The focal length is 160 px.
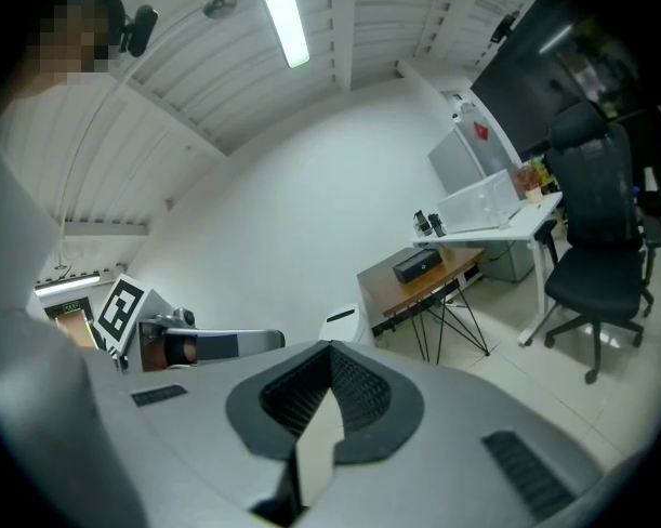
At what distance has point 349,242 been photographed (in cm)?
162.2

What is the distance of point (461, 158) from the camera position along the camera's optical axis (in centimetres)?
103.7

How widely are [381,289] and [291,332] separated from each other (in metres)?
1.264

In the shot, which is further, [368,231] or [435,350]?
[368,231]

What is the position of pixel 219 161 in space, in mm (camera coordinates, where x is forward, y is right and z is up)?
(1591, -1361, 1258)

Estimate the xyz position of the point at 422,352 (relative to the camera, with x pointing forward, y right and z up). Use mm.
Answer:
(1090, 714, -682)

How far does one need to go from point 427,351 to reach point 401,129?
7.292 ft

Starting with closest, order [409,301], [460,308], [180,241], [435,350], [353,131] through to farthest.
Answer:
[409,301]
[435,350]
[460,308]
[353,131]
[180,241]

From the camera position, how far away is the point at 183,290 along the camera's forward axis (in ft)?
5.875

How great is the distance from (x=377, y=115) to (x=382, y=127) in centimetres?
18.3

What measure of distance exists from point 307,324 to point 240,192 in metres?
1.658

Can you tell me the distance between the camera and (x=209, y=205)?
5.451 feet

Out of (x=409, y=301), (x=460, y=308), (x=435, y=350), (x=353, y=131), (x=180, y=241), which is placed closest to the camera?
(x=409, y=301)

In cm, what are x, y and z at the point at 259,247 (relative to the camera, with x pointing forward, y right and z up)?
(167.5, -76.6, 18.1)

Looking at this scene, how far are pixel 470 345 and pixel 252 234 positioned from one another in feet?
7.205

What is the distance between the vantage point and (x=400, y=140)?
1.477 meters

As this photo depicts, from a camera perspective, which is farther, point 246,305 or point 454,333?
point 246,305

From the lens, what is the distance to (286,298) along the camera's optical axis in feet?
5.614

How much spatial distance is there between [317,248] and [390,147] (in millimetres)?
1341

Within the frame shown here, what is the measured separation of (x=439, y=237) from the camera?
115.5 cm

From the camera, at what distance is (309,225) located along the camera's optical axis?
162.4cm

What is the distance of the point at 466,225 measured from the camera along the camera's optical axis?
860 millimetres

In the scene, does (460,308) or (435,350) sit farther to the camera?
(460,308)
